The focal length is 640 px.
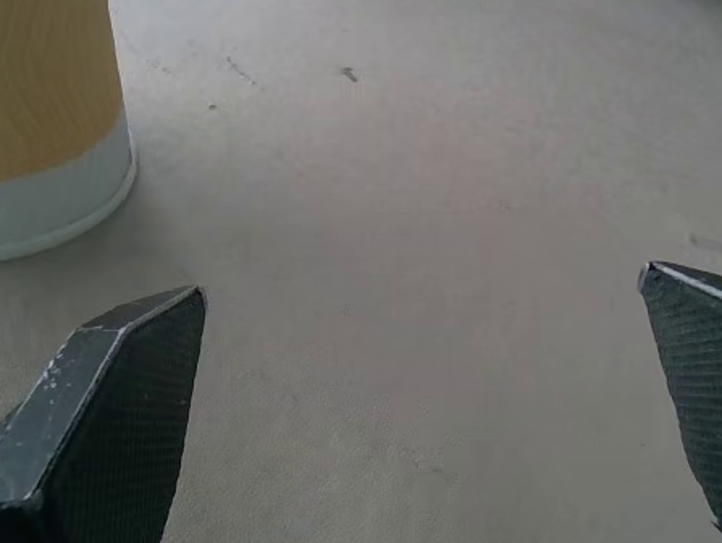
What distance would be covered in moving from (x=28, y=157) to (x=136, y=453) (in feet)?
0.294

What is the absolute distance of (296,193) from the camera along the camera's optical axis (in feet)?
0.559

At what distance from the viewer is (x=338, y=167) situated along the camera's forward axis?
182 mm

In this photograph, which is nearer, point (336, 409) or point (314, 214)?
point (336, 409)

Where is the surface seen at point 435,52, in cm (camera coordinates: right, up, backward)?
(2.9, 8.5, -24.5)

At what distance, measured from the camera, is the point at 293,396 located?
12.9 centimetres

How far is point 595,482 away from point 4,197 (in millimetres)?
138

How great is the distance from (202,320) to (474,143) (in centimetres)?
12.9

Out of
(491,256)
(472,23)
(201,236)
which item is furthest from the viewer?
(472,23)

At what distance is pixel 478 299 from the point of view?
6.32 inches

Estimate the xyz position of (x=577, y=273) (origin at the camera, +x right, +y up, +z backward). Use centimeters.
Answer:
(6.0, -0.1, -17.6)

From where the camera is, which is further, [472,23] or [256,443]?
[472,23]

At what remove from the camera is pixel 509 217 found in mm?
186

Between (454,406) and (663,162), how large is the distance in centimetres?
14.7

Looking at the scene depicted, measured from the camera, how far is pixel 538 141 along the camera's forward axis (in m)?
0.219

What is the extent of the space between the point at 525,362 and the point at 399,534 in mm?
54

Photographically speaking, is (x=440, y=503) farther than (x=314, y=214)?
No

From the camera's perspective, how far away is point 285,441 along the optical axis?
12.2 centimetres

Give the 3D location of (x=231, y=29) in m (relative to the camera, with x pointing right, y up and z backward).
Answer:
(-0.044, 0.083, -0.218)

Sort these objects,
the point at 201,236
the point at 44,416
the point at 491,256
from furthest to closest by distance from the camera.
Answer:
the point at 491,256 > the point at 201,236 > the point at 44,416

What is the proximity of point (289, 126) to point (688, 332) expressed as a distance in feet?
0.441

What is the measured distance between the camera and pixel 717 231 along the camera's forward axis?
209 millimetres

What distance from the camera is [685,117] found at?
261mm
